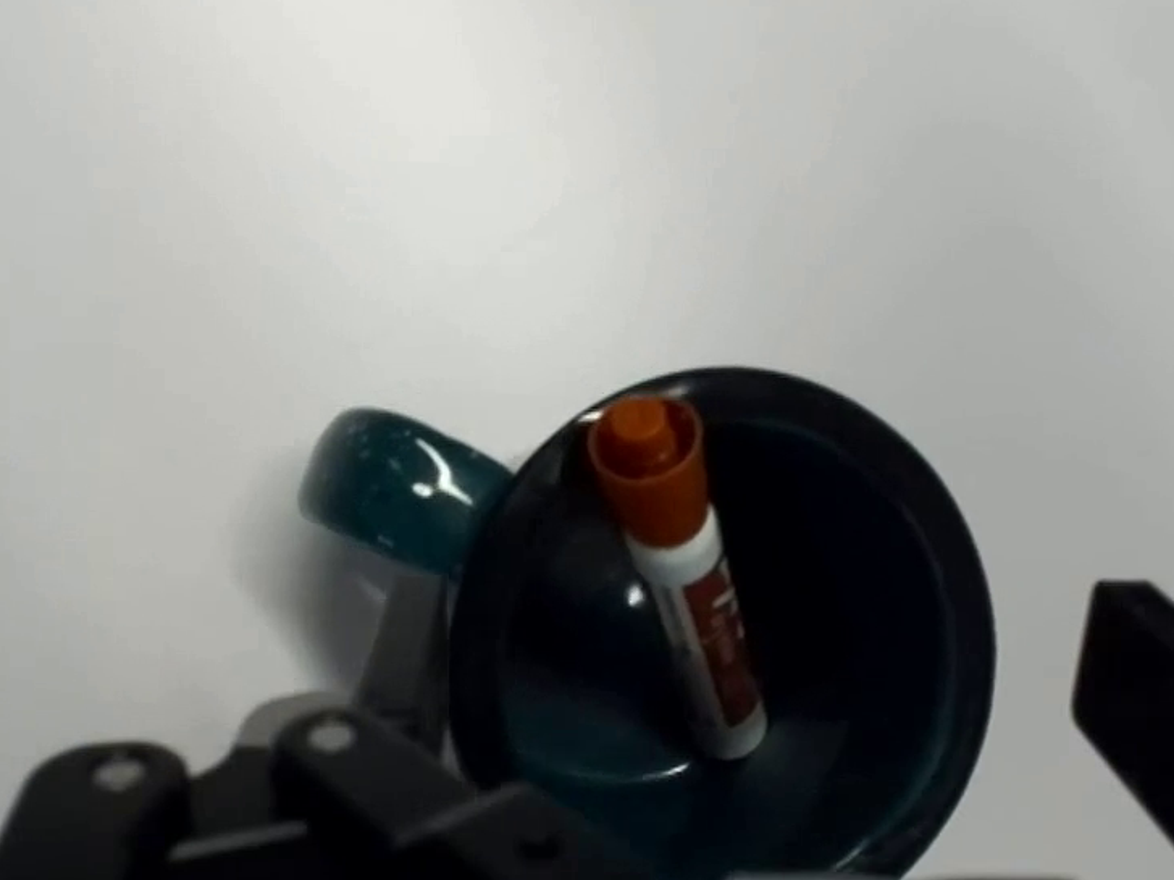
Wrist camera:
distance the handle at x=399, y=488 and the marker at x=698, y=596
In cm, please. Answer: 5.8 centimeters
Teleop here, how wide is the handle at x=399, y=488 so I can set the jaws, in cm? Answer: 2.5 centimeters
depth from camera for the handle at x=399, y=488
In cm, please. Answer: 21.7 centimeters
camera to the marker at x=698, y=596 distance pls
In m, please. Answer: 0.218 meters
